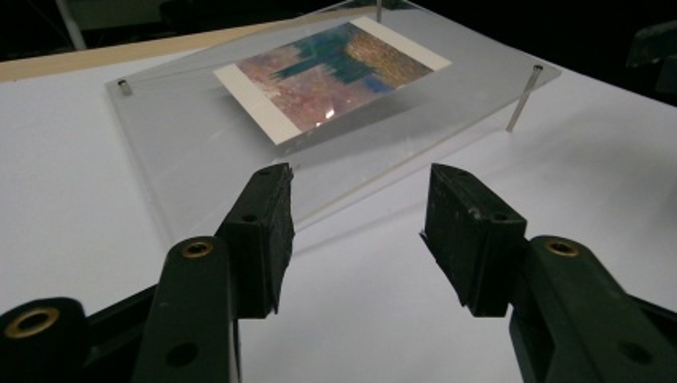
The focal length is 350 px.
Need to know the nearer one: the point at (588, 85) or the point at (548, 267). Answer in a sentence.
Depth-wise, of the point at (588, 85) and the point at (548, 267), the nearer is the point at (548, 267).
Please report the distance between the lens and the point at (398, 334). Answer in a sentence.
The distance from the camera to the point at (398, 334) is 18.1 cm.
How far does the camera sit from the point at (187, 284)? Answer in a sentence.
Looking through the camera, the point at (187, 284) is about 6.2 cm away.
What is the depth value of the point at (91, 53)? Answer in a sentence.
The point at (91, 53) sits 41.5 cm from the camera.
How far from the camera would you say the point at (123, 27) is? Answer in a sentence.
The depth of the point at (123, 27) is 139.7 cm.
